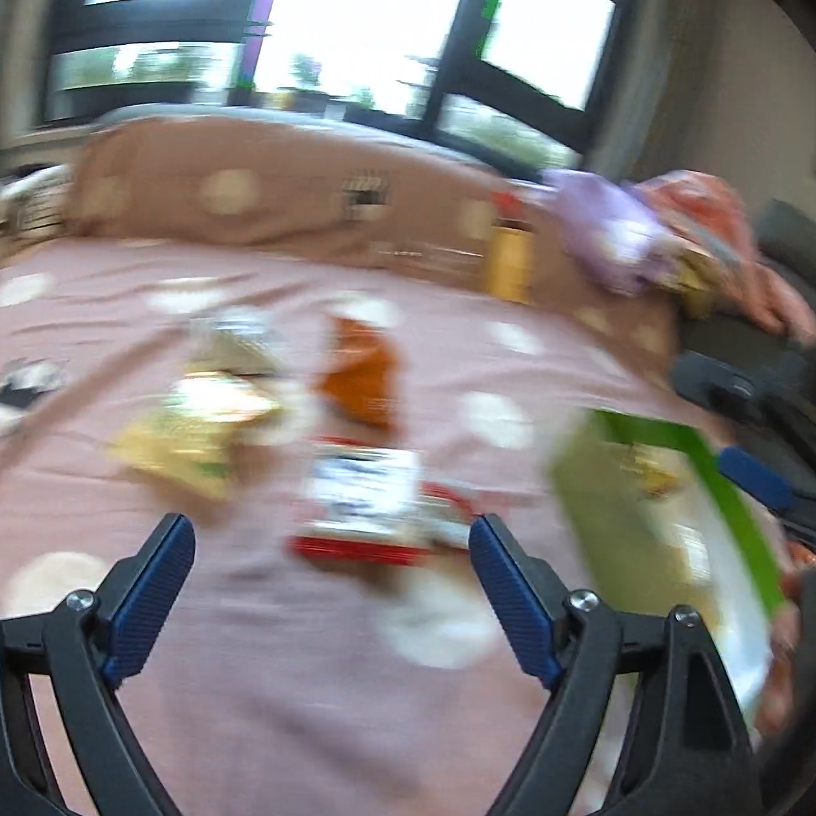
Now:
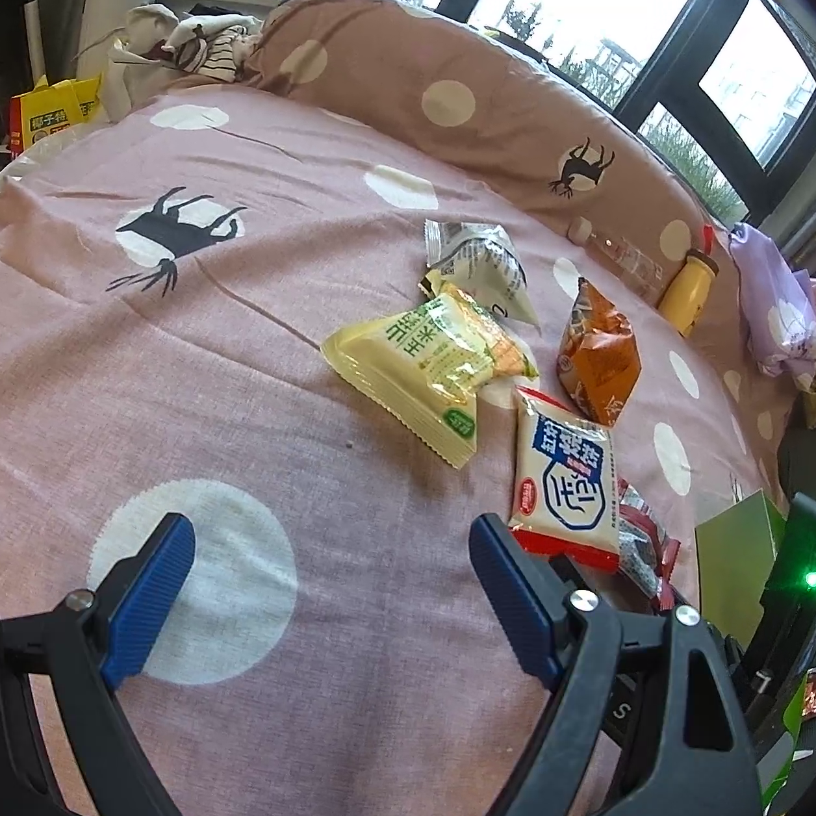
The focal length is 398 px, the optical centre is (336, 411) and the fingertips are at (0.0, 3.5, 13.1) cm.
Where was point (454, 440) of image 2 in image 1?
[216, 484]
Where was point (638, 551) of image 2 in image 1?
[438, 514]
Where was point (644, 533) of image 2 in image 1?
[439, 498]
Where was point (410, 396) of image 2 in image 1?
[178, 463]
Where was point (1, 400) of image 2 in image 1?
out of view
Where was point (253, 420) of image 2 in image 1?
[81, 509]
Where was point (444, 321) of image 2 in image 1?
[179, 404]
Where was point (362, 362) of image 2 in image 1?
[140, 451]
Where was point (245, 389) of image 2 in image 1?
[73, 491]
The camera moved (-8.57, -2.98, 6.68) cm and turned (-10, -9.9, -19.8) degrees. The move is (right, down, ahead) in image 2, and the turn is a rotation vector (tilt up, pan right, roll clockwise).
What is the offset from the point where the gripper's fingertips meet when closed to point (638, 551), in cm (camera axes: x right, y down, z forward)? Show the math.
Same point in image 1: (438, 514)
Lens distortion: too large to triangulate
Estimated depth ~ 16.2 cm
Right of the camera ~ 16.6 cm
Down from the camera ~ 7.7 cm
Offset = (right, down, depth) - fingertips = (16.6, 7.7, 16.2) - (0.0, 3.5, 13.1) = (16.6, 4.2, 3.1) cm
If I closed now, would that point be between the fingertips? no
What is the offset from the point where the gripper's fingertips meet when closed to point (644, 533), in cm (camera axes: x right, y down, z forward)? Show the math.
Same point in image 1: (439, 498)
Lens distortion: too large to triangulate
Estimated depth ~ 16.6 cm
Right of the camera ~ 17.3 cm
Down from the camera ~ 6.8 cm
Offset = (right, down, depth) - fingertips = (17.3, 6.8, 16.6) - (0.0, 3.5, 13.1) = (17.3, 3.3, 3.5) cm
If I closed now, would that point be between the fingertips? no
